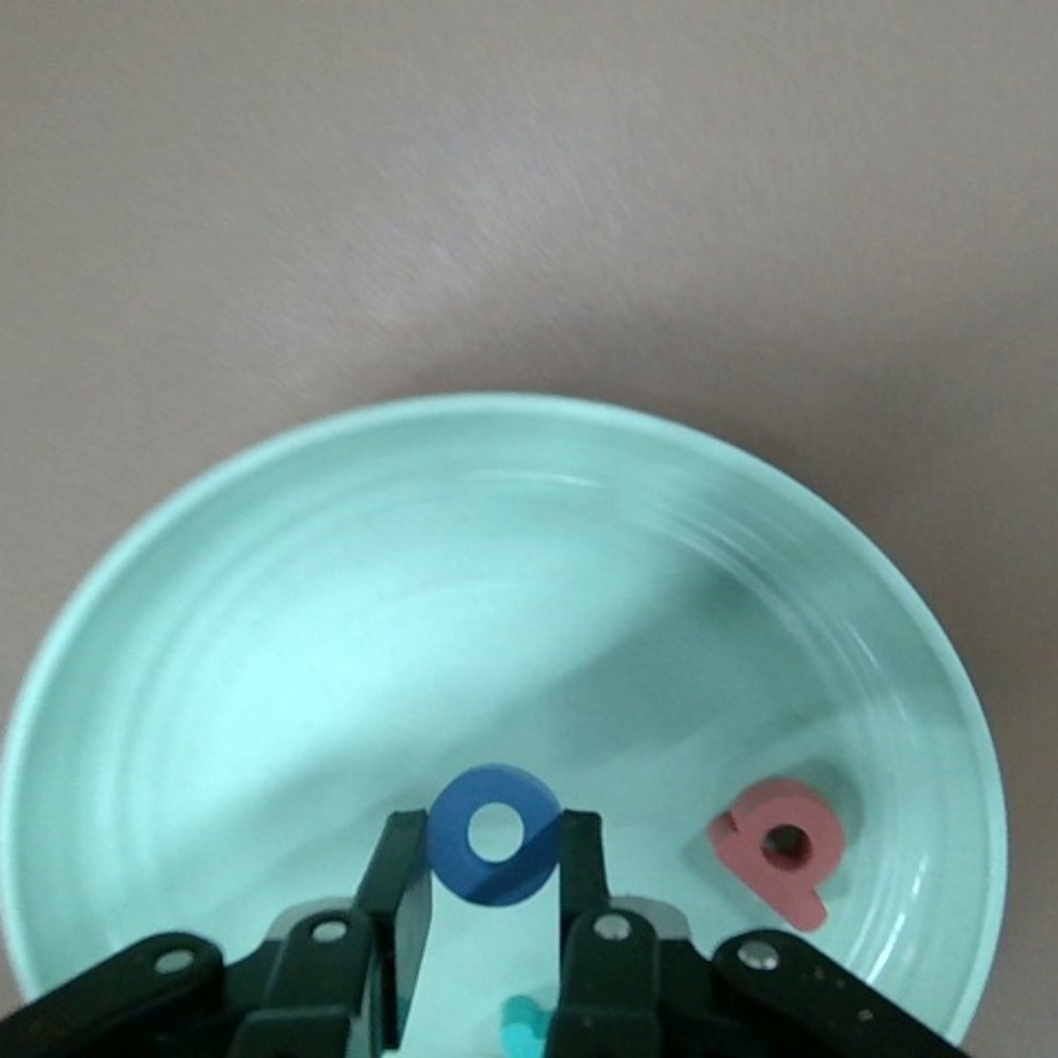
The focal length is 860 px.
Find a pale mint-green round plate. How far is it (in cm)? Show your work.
Pixel: (413, 594)
Edge pixels: (25, 683), (985, 727)
Size in the image = √((985 − 25)² + (727 − 683)²) = 961 px
Physical size ≈ 18.2 cm
Distance = focal length × physical size ÷ size in the image = 860 × 18.2 ÷ 961 = 16.3 cm
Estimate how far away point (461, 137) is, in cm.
16.7
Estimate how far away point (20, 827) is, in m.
0.168
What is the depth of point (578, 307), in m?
0.174
